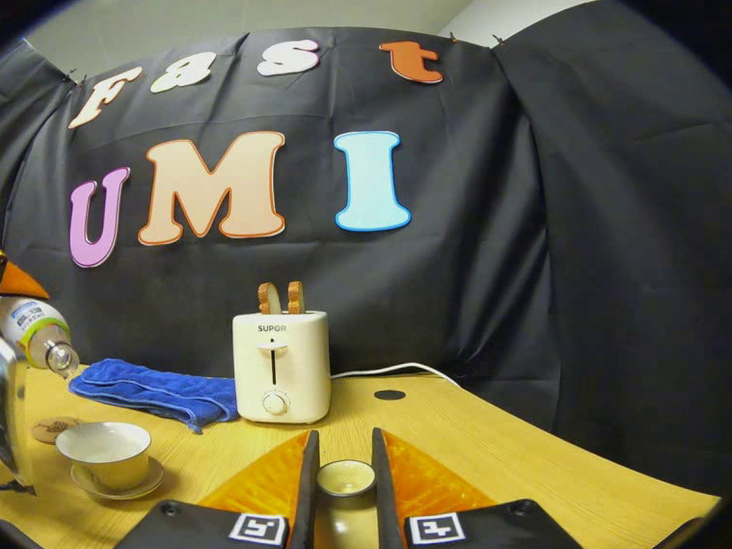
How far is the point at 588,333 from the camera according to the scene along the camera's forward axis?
51.2 cm

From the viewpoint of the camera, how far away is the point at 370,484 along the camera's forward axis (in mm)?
98

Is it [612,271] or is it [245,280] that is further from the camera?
[245,280]

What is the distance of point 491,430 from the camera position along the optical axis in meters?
0.332

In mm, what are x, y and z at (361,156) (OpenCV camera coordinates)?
(-9, -345, 748)

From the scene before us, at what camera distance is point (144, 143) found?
668mm

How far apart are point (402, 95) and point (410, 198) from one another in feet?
1.383

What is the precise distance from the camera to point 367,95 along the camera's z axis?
790mm

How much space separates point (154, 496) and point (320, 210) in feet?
2.314

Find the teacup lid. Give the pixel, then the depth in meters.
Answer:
(345, 513), 0.086 meters

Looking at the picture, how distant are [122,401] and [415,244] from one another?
684 millimetres

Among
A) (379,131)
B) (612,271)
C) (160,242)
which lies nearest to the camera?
(612,271)

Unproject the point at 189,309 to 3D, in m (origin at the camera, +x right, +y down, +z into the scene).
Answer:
(-0.430, 0.089, 0.663)

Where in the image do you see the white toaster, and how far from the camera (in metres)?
(280, 366), 0.386 metres

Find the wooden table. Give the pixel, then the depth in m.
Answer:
(503,470), 0.227 m

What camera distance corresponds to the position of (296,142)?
2.437 ft

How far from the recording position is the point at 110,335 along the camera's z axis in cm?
62.4

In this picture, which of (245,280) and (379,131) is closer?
(245,280)

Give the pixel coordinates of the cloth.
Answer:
[156, 393]

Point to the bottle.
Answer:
[33, 331]

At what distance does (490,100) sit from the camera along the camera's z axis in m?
0.741

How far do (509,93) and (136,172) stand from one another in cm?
114.7

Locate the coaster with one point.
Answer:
(54, 428)
